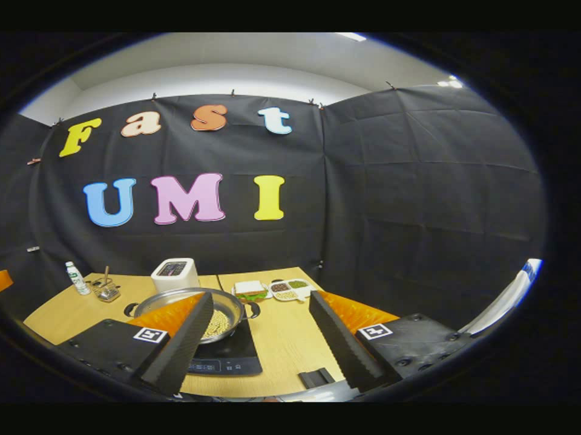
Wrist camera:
Question: When you look at this picture and think about how far things are from the camera, which would you say is nearer, the divided dish at column 288, row 289 or the black induction cooktop at column 230, row 356? Answer in JSON.
Answer: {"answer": "black induction cooktop"}

Question: Can you measure the black induction cooktop at column 230, row 356 to the sandwich plate at column 250, row 290? Give it in centimeters. Answer in JSON.
Answer: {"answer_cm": 33.5}

Question: Please report the distance between the lens and the spot at column 170, row 339. Give it in centimeters. Answer in JSON.
Answer: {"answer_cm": 5.5}

Question: What's the depth of the sandwich plate at column 250, row 290 in this frame? Give it in centimeters. Answer in JSON.
Answer: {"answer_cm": 58.4}

Question: I'm checking: the white toaster at column 174, row 275 further than 30 cm from the camera? Answer in JSON.
Answer: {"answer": true}

Question: From this vantage point, how far off is the spot at column 387, row 217? Give it in centimeters. Answer in JSON.
Answer: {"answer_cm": 82.4}

